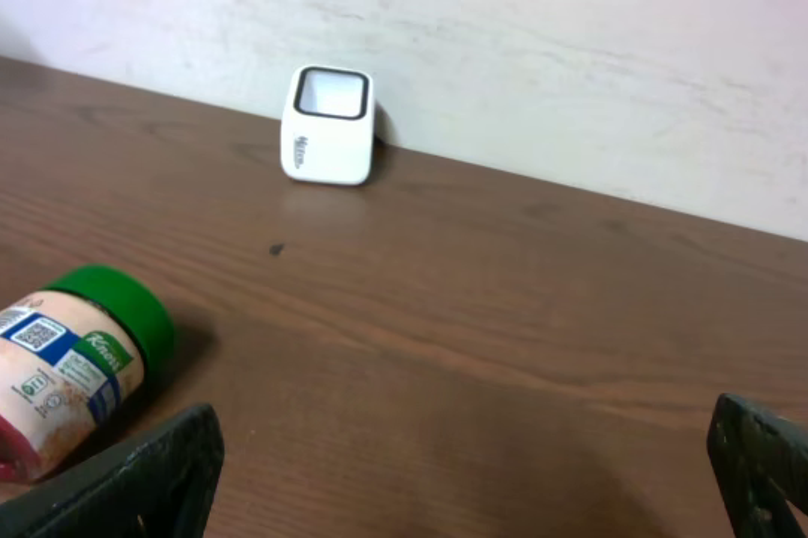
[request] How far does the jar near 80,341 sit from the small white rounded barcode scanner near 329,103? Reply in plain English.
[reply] Straight-line distance, the small white rounded barcode scanner near 329,103 to the jar near 80,341: 34.7 cm.
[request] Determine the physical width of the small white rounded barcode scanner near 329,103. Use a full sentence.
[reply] From the image, the width of the small white rounded barcode scanner near 329,103 is estimated at 8.6 cm.
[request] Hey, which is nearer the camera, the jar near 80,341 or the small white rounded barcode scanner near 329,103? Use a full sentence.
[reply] Depth-wise, of the jar near 80,341 and the small white rounded barcode scanner near 329,103, the nearer is the jar.
